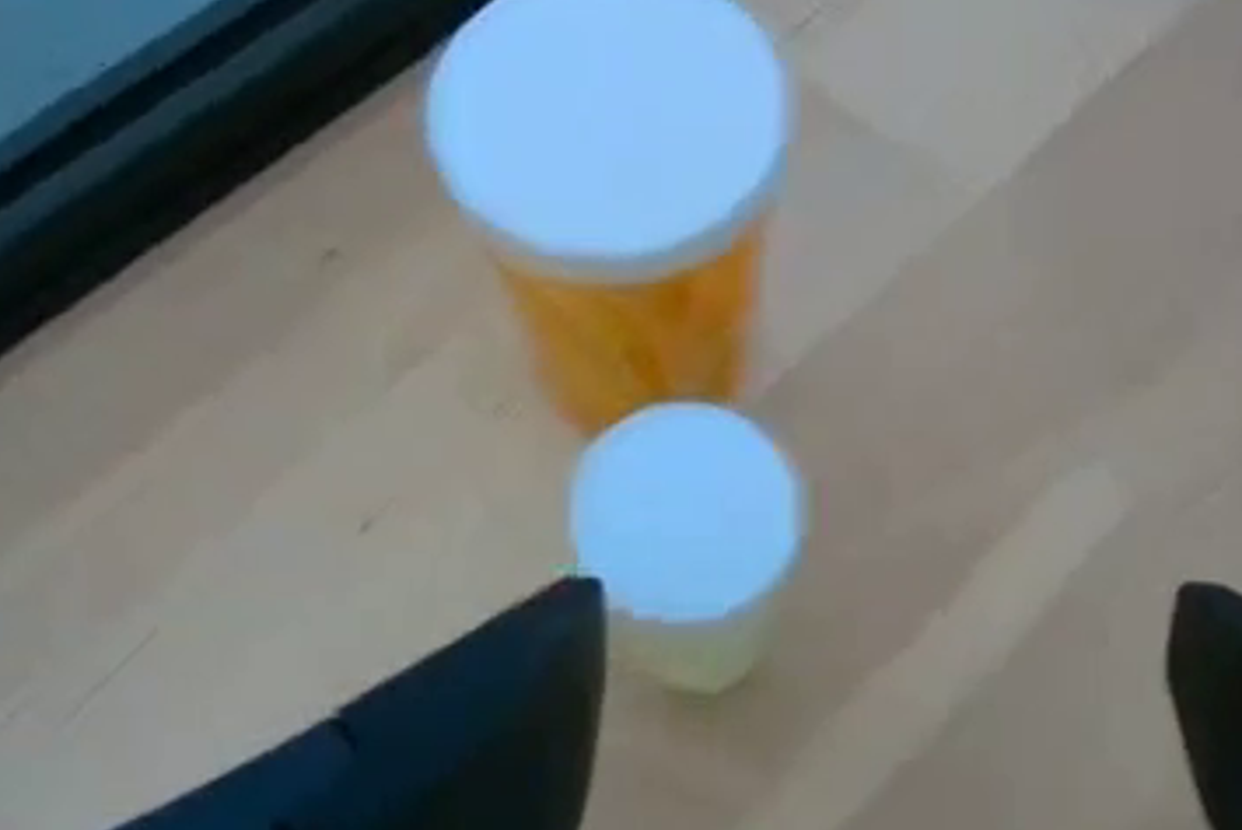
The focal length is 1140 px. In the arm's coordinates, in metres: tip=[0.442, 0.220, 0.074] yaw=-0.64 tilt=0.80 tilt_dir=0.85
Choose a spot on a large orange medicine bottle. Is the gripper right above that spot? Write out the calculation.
Large orange medicine bottle: at (603, 176)
Where the gripper would land: (813, 778)
Gap right in the image ≈ -0.033 m
Gap up in the image ≈ 0.061 m
Image right, in the arm's axes = (cos(yaw), sin(yaw)) = (cos(-0.64), sin(-0.64)) = (0.802, -0.597)
Image up, in the arm's axes = (-sin(yaw), cos(yaw)) = (0.597, 0.802)
Move = gap right × image right + gap up × image up = -0.033 × (0.802, -0.597) + 0.061 × (0.597, 0.802) = (0.010, 0.069) m
Goal = tip + move = (0.442, 0.220) + (0.010, 0.069) = (0.452, 0.289) m
Distance to move = √(0.010² + 0.069²) = 0.070 m
Lined up (within 0.02 m)? 0.070 ≥ 0.02, so no
